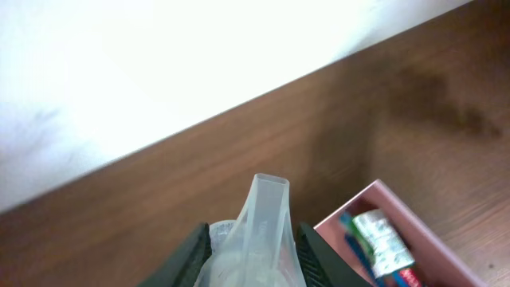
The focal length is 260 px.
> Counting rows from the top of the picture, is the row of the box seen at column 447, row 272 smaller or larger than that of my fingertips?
larger
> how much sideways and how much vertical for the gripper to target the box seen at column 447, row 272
right: 265mm, then down: 243mm
